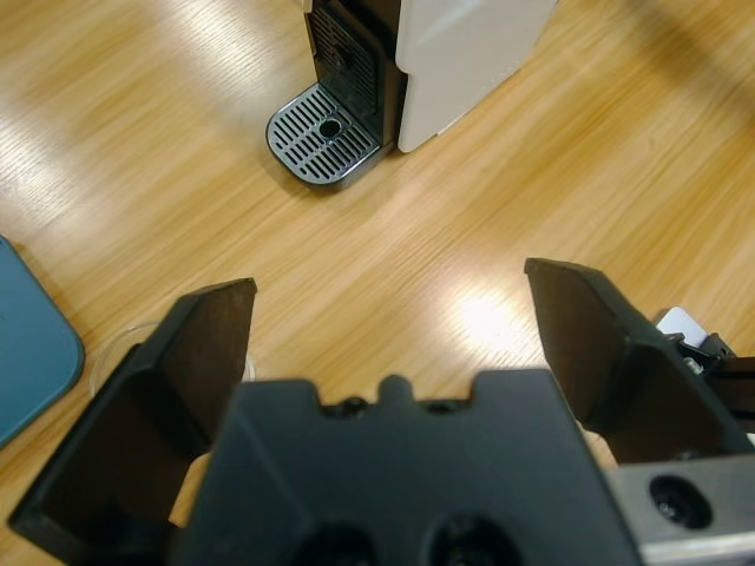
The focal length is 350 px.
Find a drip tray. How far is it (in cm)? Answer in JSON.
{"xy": [315, 138], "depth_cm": 30.2}
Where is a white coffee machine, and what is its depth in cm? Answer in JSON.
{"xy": [405, 65], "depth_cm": 22.1}
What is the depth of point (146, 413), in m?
0.073
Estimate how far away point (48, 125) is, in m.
0.310
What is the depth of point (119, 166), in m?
0.309
